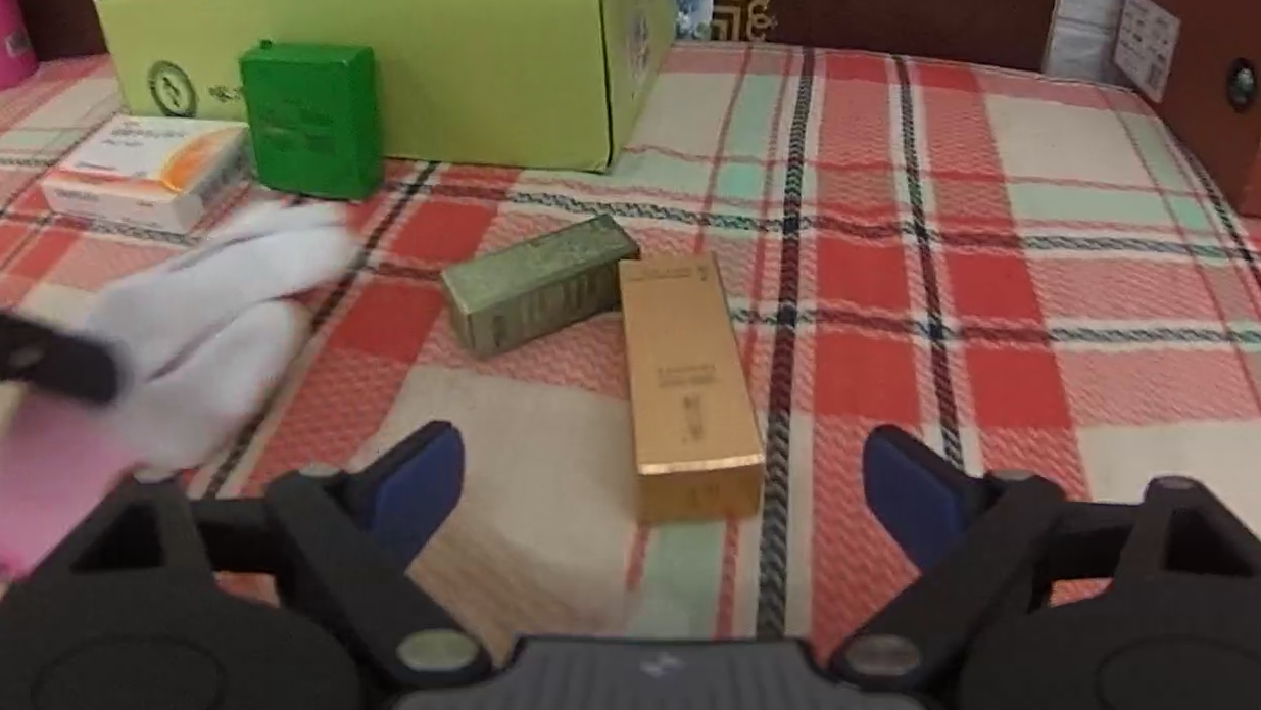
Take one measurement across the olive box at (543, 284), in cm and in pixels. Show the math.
Physical span: about 3.0 cm
Edges: (529, 239), (559, 330)
Apparent span = sqrt((559 - 529)^2 + (330 - 239)^2) = 96 px
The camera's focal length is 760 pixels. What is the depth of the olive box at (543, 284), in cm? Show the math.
Distance = focal length * physical span / apparent span = 760 * 3.0 / 96 = 23.8 cm
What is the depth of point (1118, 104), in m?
0.36
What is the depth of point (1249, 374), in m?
0.21
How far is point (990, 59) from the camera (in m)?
0.41
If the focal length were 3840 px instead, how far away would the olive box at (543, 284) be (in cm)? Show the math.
Distance = focal length * physical span / apparent span = 3840 * 3.0 / 96 = 120.0 cm
